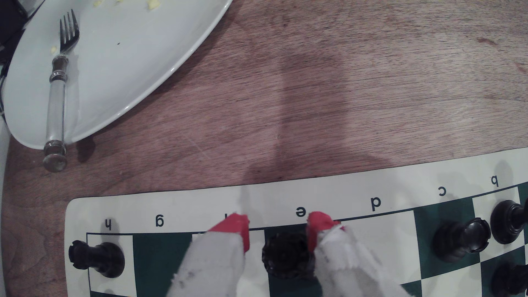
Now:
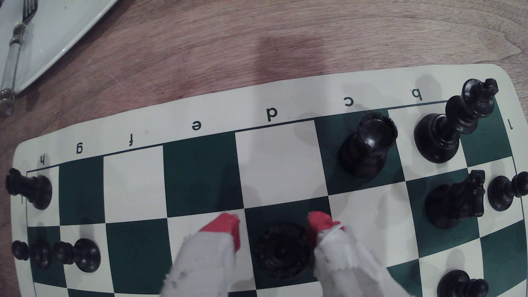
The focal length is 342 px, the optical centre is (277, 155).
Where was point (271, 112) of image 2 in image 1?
[375, 202]
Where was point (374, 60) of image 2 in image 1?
[462, 147]
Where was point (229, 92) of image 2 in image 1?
[333, 178]
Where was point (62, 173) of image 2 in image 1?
[137, 244]
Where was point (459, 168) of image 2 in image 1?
[518, 246]
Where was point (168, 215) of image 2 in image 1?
out of view
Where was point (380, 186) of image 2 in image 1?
[462, 268]
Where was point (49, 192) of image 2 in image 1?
[121, 261]
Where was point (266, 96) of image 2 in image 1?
[370, 184]
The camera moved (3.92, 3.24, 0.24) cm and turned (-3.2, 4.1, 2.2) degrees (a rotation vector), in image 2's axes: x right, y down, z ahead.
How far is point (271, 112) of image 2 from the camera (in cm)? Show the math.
In image 1: (375, 202)
Lens distortion: small
Corrected for the turn = (375, 202) rotated by (3.2, -4.1, -2.2) degrees = (350, 179)
Parallax in x = 350 - 271 = 79 px
Pixels from centre = 350 - 277 = 73 px
Depth = (focal length * move right - pixels from centre * move ahead) / parallax = (342 * 3.92 - 73 * 0.24) / 79 = (1340.64 - 17.52) / 79 = 1323.12 / 79 = 16.7 cm
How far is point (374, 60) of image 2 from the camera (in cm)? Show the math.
In image 1: (462, 147)
Lens distortion: too large to triangulate
Estimated depth ≈ 16.6 cm
